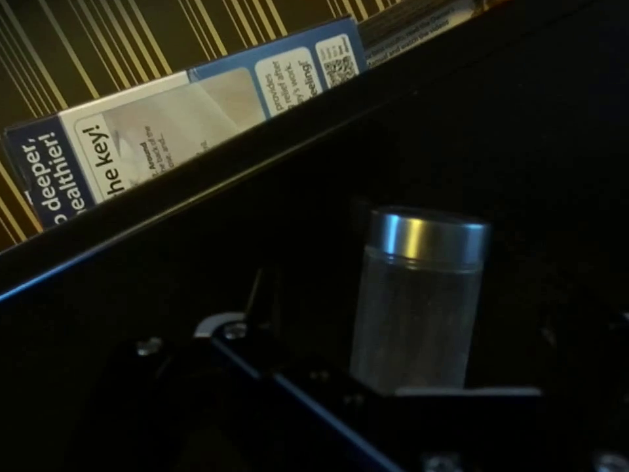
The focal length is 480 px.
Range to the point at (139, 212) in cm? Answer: 18.8
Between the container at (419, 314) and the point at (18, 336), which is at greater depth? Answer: point at (18, 336)
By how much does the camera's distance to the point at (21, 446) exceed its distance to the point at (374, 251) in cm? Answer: 3.3
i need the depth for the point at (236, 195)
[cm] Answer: 18.9
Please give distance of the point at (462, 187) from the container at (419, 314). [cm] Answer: 6.3
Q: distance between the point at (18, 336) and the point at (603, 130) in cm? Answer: 25.1
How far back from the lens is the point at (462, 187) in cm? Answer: 19.6
